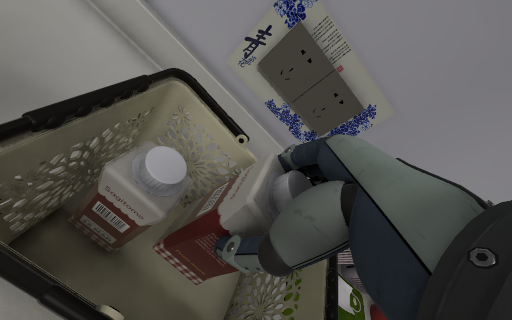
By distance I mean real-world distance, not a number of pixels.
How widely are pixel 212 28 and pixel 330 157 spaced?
33.7 cm

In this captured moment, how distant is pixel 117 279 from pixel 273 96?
1.098ft

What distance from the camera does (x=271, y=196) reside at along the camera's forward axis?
0.414 ft

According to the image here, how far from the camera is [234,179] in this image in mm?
159

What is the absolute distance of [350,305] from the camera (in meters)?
0.463

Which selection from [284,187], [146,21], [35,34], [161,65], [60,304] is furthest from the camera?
[161,65]

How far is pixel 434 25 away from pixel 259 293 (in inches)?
15.95

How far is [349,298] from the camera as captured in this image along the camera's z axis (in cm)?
47.1

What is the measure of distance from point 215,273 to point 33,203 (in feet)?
0.463

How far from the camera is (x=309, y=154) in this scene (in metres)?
0.131

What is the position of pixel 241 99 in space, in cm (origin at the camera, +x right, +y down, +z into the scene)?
(-2.7, -11.4, 40.8)

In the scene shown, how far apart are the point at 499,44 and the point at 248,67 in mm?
338

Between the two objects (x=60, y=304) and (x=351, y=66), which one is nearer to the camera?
(x=60, y=304)

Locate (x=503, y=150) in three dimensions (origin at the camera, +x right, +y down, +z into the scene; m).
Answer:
(0.408, -0.016, 0.357)

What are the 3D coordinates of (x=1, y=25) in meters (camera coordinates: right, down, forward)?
(-0.287, -0.152, 0.244)

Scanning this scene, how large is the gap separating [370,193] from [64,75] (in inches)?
14.04

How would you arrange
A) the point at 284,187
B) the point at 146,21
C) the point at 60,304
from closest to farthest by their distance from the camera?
1. the point at 60,304
2. the point at 284,187
3. the point at 146,21

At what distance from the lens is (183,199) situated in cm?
28.5

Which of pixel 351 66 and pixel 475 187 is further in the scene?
pixel 475 187

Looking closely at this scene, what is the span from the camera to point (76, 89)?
0.885 feet

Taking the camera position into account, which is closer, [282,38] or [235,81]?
[282,38]

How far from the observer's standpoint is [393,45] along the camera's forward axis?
0.999ft

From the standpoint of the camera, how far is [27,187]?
0.135 m
